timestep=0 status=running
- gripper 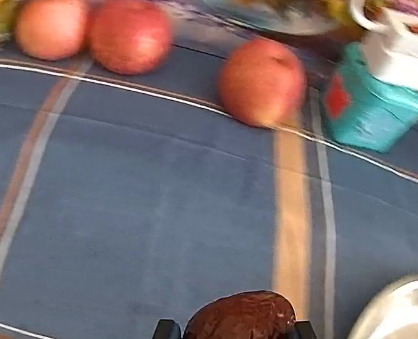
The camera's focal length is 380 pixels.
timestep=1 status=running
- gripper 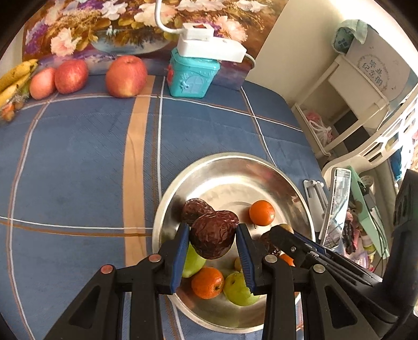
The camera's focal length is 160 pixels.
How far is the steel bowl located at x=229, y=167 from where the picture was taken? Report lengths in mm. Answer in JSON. {"value_mm": 222}
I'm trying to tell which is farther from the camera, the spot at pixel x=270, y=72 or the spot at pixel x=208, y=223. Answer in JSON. {"value": "spot at pixel x=270, y=72"}
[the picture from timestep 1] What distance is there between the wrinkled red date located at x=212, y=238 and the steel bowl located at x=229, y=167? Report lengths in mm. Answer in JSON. {"value_mm": 129}
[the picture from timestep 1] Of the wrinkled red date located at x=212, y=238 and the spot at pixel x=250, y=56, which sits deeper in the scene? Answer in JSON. {"value": "spot at pixel x=250, y=56"}
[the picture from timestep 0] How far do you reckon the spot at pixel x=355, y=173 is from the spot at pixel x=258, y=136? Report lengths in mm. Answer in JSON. {"value_mm": 102}
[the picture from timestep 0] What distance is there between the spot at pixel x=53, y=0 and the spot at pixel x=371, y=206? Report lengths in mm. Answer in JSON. {"value_mm": 352}
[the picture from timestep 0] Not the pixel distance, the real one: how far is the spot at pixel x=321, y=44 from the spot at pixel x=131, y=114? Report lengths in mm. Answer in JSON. {"value_mm": 214}
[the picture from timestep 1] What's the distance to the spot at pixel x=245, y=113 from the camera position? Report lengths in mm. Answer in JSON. {"value_mm": 335}
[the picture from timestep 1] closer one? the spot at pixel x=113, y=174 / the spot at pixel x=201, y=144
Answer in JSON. {"value": "spot at pixel x=113, y=174"}
